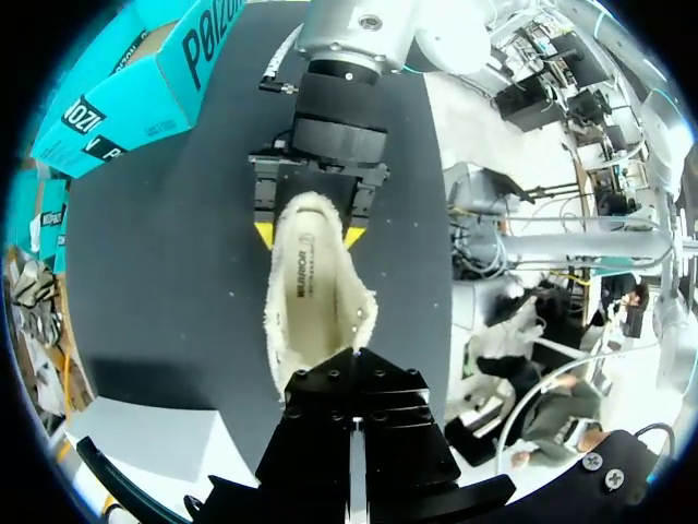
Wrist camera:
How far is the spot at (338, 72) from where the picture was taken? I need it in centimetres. About 11.7 cm.
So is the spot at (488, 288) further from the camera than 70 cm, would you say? Yep
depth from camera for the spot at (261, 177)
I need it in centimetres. Maybe 19.3 cm.
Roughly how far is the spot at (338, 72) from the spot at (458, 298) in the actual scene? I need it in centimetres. Somewhere around 104.4 cm.
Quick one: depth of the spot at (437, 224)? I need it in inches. Roughly 13.5 in from the viewpoint.
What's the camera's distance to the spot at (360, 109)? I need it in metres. It's about 0.123 m away.
